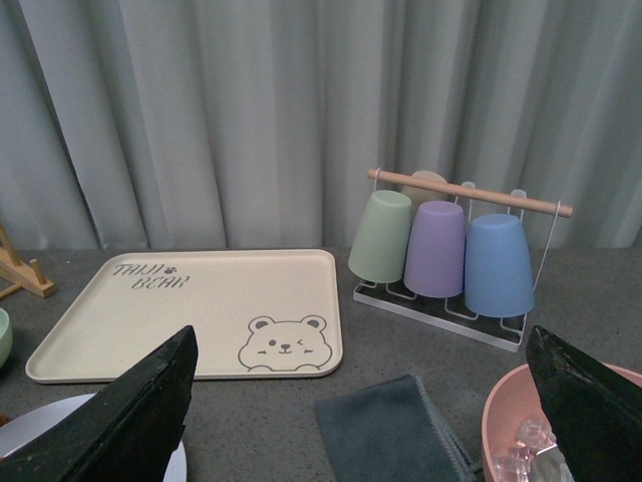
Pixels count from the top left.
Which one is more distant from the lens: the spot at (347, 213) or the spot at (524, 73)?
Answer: The spot at (347, 213).
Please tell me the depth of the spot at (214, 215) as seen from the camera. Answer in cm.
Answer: About 69.1 centimeters.
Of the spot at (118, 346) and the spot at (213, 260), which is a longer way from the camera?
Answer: The spot at (213, 260).
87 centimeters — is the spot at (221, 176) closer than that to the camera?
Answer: Yes.
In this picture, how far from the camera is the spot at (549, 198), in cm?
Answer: About 69.4 centimeters.
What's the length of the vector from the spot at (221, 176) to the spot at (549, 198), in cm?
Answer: About 56.7 centimeters.
